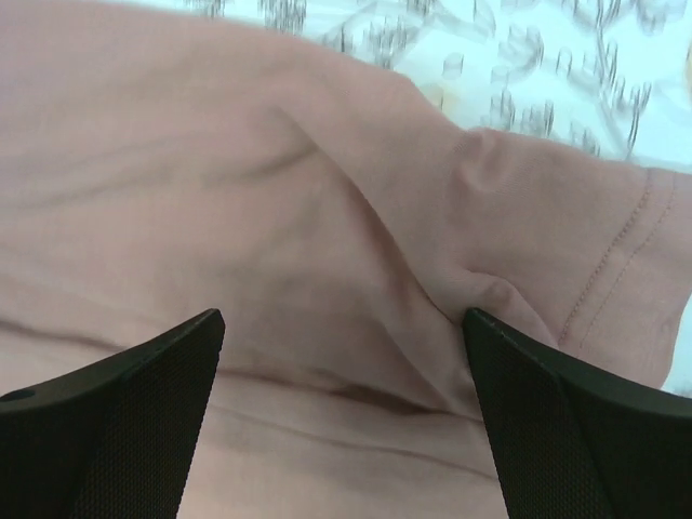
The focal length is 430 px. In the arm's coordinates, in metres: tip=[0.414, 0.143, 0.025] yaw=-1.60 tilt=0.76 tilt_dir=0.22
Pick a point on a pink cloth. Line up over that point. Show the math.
Pink cloth: at (196, 164)
Going straight down, the gripper lands at: (342, 318)
Gap right in the picture ~ -0.056 m
Gap up in the picture ~ 0.053 m
Picture right, in the arm's axes = (cos(yaw), sin(yaw)) = (cos(-1.60), sin(-1.60)) = (-0.029, -1.000)
Picture up, in the arm's axes = (-sin(yaw), cos(yaw)) = (1.000, -0.029)
Move = gap right * picture right + gap up * picture up = -0.056 * (-0.029, -1.000) + 0.053 * (1.000, -0.029) = (0.055, 0.054) m
Target = tip + move = (0.414, 0.143) + (0.055, 0.054) = (0.469, 0.197) m
Length of the move = sqrt(0.055**2 + 0.054**2) = 0.077 m
Lined up to begin with (within 0.02 m)? 0.077 >= 0.02, so no
